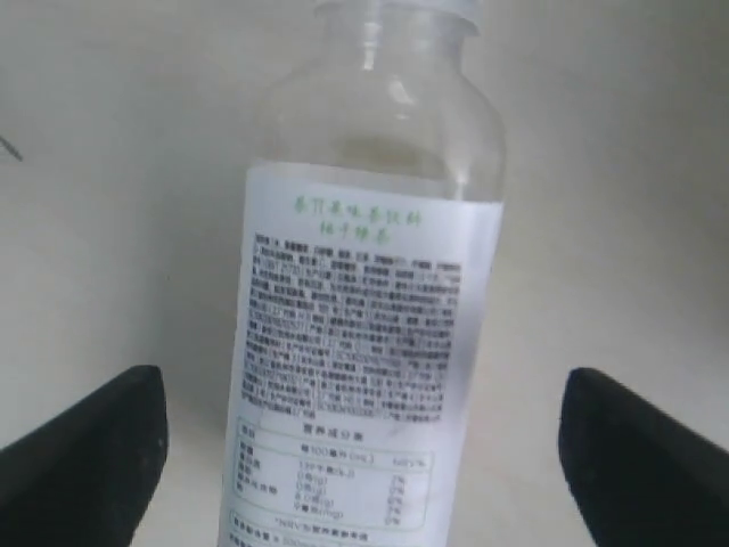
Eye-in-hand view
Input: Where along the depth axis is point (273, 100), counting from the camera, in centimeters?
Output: Roughly 19.1 cm.
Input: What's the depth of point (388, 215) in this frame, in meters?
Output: 0.109 m or so.
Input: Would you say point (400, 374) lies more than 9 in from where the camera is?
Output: Nope
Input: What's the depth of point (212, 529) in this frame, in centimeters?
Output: Approximately 22.6 cm.
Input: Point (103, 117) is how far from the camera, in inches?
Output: 7.8 in, roughly.
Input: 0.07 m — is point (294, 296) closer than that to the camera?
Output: Nope
